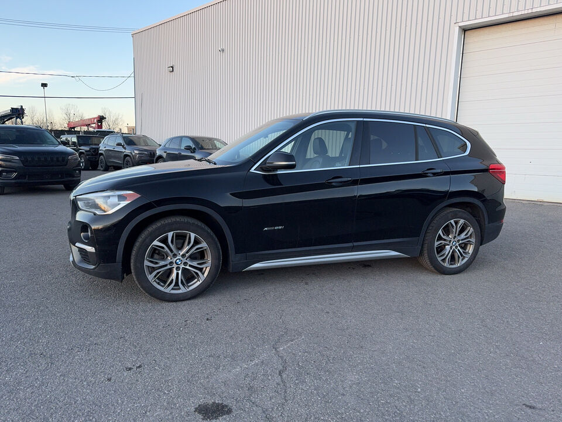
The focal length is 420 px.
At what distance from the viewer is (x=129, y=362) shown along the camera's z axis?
2.84 metres

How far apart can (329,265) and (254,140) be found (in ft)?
5.72

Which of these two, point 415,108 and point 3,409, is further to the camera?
point 415,108

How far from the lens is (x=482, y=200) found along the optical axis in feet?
15.8

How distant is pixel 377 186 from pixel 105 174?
2843 millimetres

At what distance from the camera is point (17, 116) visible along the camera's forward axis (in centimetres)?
2908

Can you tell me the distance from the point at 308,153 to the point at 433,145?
1505 mm

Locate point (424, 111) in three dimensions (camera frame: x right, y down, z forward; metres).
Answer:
(3.98, -2.76, 11.66)

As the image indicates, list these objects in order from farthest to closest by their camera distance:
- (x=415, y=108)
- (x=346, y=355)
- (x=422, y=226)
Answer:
(x=415, y=108) > (x=422, y=226) > (x=346, y=355)

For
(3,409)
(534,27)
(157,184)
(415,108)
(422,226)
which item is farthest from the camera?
(415,108)

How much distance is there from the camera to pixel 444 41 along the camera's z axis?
1124cm

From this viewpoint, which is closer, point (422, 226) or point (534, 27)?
point (422, 226)

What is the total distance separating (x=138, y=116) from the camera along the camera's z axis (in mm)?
24625

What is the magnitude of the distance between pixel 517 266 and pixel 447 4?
858 centimetres

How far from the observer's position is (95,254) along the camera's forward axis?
369 cm

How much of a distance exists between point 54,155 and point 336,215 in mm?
8898

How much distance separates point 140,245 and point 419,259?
3.08 metres

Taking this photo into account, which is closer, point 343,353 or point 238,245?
point 343,353

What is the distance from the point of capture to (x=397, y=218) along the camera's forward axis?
448 centimetres

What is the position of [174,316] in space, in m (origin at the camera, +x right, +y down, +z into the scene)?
(-0.91, 0.90, 3.59)

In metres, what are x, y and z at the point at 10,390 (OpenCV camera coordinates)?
(-1.60, 1.07, 2.49)

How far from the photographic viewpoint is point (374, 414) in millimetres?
2357

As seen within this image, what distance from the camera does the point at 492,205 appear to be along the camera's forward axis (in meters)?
4.90
